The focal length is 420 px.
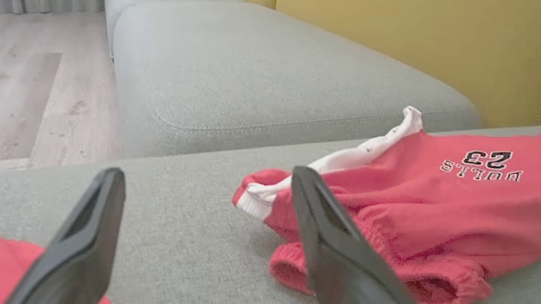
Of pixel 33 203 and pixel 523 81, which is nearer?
pixel 33 203

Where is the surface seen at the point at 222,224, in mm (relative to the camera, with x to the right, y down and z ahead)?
(-33, 51, 289)

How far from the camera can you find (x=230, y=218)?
296 millimetres

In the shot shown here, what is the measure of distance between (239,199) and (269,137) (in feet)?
1.061

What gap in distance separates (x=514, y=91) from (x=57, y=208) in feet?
2.355

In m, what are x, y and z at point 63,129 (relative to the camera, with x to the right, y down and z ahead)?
(-0.642, -0.070, 1.228)

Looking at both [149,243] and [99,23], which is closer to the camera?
[149,243]

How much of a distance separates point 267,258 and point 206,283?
44mm

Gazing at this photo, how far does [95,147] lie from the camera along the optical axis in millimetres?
1143

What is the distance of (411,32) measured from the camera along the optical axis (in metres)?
0.925

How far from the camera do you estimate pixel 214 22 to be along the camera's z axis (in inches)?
40.61

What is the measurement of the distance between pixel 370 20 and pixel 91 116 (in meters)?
0.911

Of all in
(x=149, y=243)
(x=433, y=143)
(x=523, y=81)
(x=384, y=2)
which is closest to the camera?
(x=149, y=243)

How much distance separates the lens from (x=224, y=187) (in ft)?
1.108

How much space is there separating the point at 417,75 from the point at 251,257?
61.3 centimetres

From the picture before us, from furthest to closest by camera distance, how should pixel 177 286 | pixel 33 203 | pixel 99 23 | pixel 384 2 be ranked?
1. pixel 99 23
2. pixel 384 2
3. pixel 33 203
4. pixel 177 286

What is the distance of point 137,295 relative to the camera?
22.4 cm

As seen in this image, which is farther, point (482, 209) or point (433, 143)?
point (433, 143)

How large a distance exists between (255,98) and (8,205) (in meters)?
0.384

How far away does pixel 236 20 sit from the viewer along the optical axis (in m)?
1.076

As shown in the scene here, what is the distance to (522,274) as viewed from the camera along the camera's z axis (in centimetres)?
27.2

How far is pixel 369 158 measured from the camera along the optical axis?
0.330 metres

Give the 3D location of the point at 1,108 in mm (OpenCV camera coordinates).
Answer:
(-942, -154, 1344)
